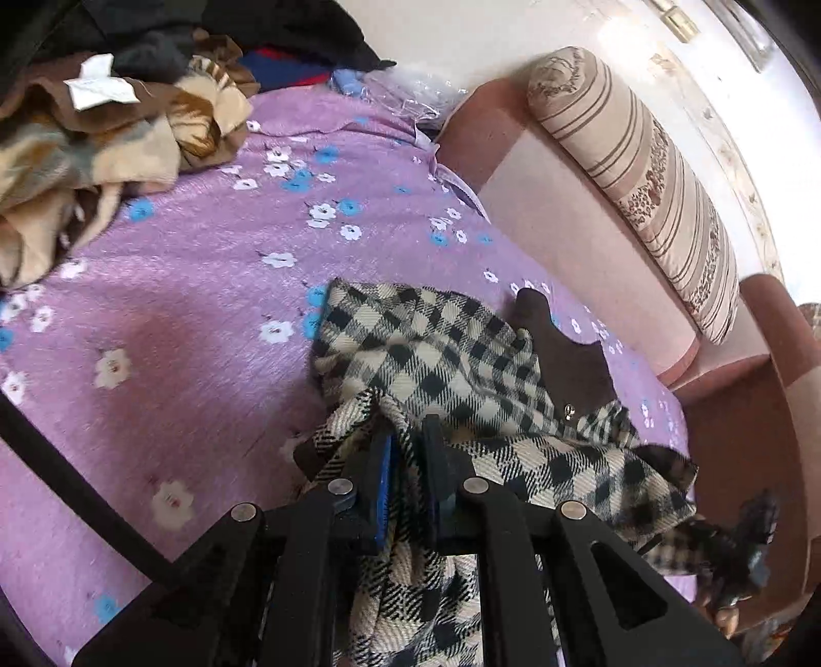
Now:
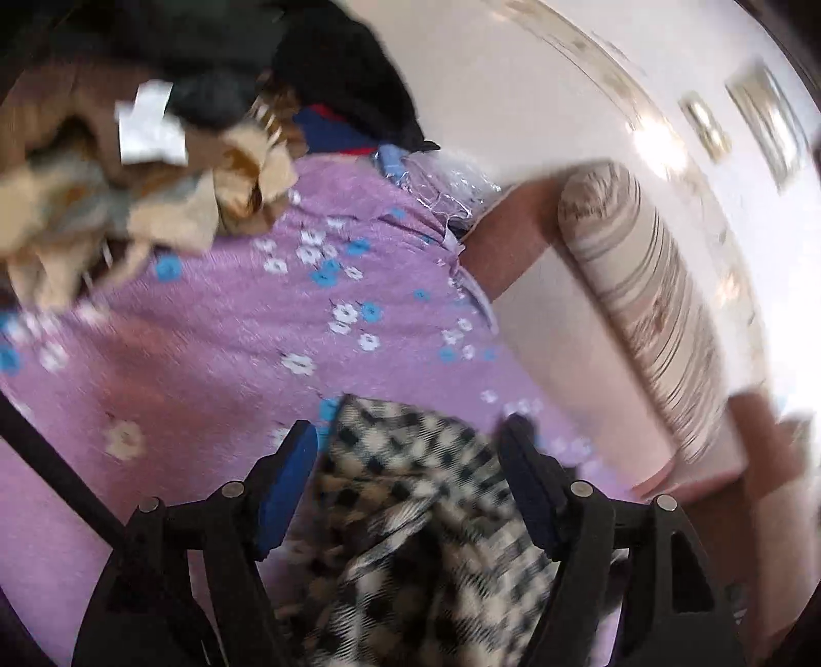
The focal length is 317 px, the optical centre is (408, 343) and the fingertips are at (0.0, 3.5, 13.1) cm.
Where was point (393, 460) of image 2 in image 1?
[393, 336]
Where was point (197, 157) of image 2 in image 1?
[148, 99]
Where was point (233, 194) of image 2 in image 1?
[190, 132]
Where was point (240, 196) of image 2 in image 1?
[198, 132]
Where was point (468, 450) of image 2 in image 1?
[476, 323]
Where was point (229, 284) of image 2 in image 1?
[201, 208]
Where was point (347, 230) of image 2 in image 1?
[313, 142]
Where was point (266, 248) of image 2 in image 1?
[233, 172]
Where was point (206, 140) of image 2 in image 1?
[154, 88]
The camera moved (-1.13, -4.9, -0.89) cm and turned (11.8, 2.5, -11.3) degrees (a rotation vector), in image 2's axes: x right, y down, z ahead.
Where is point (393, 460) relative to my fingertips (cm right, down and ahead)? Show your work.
Match in image 1: (393, 336)
Lens distortion: too large to triangulate
Depth by eye ≈ 21.7 cm
Right of the camera ≈ -1.1 cm
Down from the camera ≈ 8.5 cm
From the fingertips = (right, down, depth) - fingertips = (-1.1, 8.5, 21.7) - (0.0, 3.5, 13.1) = (-1.1, 5.0, 8.6) cm
Would the fingertips close on that exact spot? no
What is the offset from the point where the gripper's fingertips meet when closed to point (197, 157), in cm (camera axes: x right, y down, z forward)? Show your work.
Match in image 1: (148, 99)
Lens distortion: too large to triangulate
Depth by eye ≈ 13.6 cm
Right of the camera ≈ -12.8 cm
Down from the camera ≈ -11.3 cm
From the fingertips = (right, down, depth) - fingertips = (-12.8, -11.3, 13.6) - (0.0, 3.5, 13.1) = (-12.8, -14.8, 0.5) cm
Would the fingertips close on that exact spot? no
